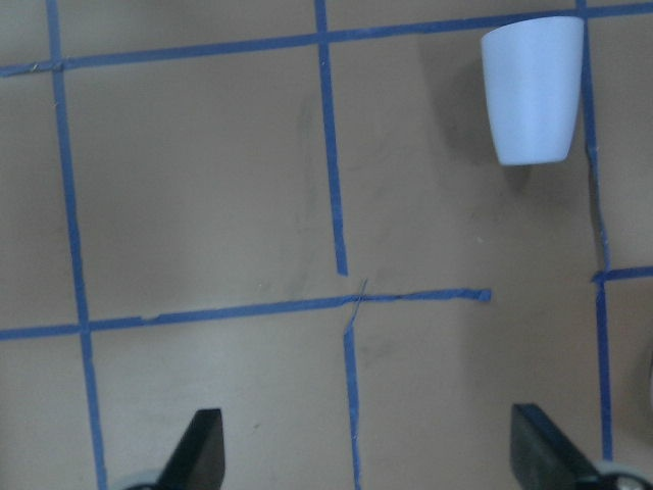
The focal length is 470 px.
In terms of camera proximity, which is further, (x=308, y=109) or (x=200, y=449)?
(x=308, y=109)

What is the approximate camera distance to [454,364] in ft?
1.449

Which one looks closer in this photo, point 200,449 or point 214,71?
point 200,449

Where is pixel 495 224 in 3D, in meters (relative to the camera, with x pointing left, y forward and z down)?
(-0.154, 0.436, -0.020)

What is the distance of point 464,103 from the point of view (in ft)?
1.413

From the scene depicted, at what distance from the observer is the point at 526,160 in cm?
38.2

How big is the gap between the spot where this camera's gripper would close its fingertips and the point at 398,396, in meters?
0.299

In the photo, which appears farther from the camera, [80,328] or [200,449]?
[80,328]

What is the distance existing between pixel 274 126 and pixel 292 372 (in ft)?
0.744

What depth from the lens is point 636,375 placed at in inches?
17.44

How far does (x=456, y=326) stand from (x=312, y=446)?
0.577ft

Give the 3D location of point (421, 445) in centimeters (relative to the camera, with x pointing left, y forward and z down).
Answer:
(-8.8, 44.6, 18.8)

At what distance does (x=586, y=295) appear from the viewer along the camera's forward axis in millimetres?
439

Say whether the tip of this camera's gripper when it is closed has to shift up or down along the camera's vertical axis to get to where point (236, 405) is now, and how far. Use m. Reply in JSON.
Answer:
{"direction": "down", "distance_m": 0.091}

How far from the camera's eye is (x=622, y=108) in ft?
1.418

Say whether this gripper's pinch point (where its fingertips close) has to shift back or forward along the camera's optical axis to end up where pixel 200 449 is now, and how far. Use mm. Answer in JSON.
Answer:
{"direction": "back", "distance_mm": 39}

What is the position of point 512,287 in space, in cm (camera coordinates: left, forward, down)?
(-17.1, 43.8, 3.8)

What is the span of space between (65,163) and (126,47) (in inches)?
4.66

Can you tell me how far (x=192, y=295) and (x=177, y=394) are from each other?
95 millimetres

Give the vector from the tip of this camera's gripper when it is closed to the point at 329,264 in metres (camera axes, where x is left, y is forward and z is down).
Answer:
(0.011, 0.276, -0.041)

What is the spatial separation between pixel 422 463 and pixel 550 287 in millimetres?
204

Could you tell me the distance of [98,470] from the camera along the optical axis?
0.446 meters

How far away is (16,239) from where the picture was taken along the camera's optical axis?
0.434 meters

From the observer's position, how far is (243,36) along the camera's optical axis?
42.4 cm

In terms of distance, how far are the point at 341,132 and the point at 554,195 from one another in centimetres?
20.4
